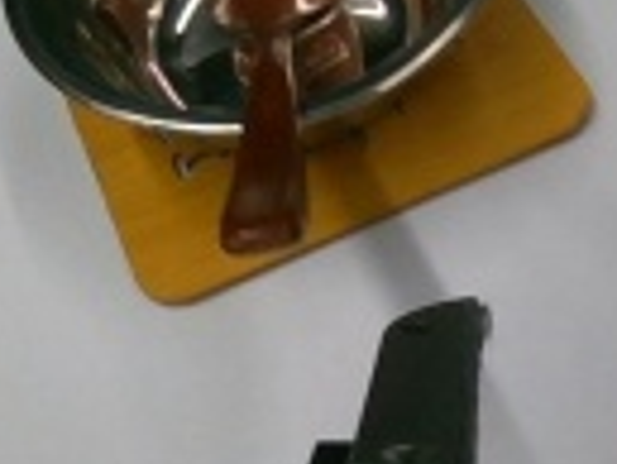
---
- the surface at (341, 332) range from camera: 0.278 m
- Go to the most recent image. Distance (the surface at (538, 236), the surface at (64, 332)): 0.131 m
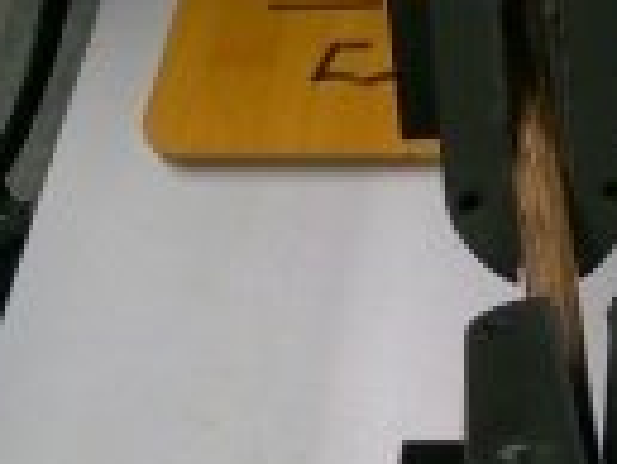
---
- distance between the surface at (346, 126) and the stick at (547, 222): 0.166 m
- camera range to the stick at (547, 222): 0.125 m
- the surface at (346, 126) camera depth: 0.288 m
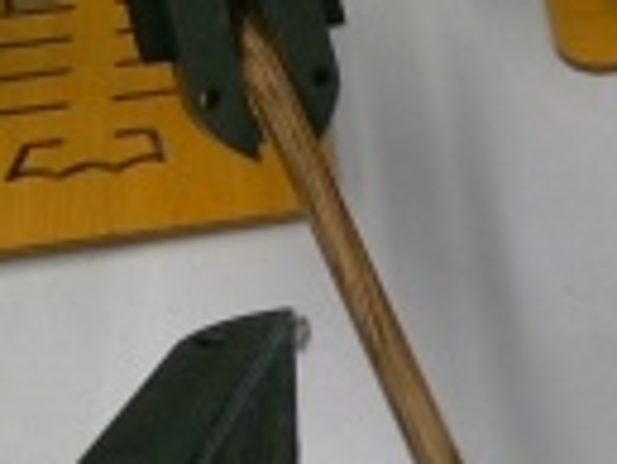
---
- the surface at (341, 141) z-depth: 0.324 m
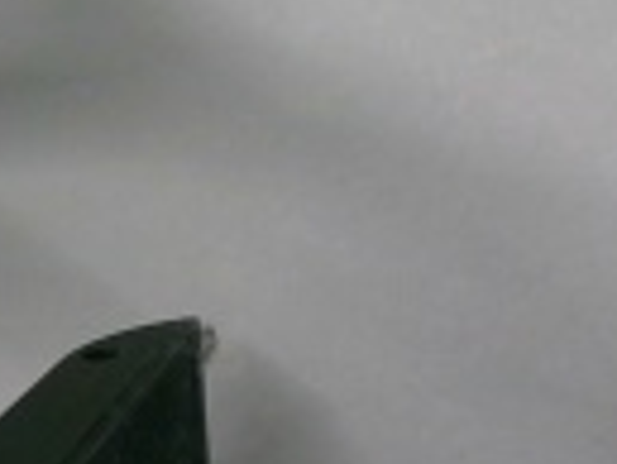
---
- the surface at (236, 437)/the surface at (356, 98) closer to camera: the surface at (236, 437)
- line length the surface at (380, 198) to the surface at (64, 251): 0.037 m
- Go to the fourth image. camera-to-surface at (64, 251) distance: 0.125 m
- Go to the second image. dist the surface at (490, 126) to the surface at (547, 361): 0.049 m
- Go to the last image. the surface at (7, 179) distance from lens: 0.132 m
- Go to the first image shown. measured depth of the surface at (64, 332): 0.294 m
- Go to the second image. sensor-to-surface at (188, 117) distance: 0.304 m
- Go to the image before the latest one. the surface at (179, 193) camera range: 0.309 m
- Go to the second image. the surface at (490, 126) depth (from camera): 0.126 m
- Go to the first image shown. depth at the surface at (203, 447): 0.268 m
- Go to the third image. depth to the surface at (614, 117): 0.317 m
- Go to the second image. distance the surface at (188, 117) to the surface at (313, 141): 0.039 m
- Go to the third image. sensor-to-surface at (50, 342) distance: 0.292 m
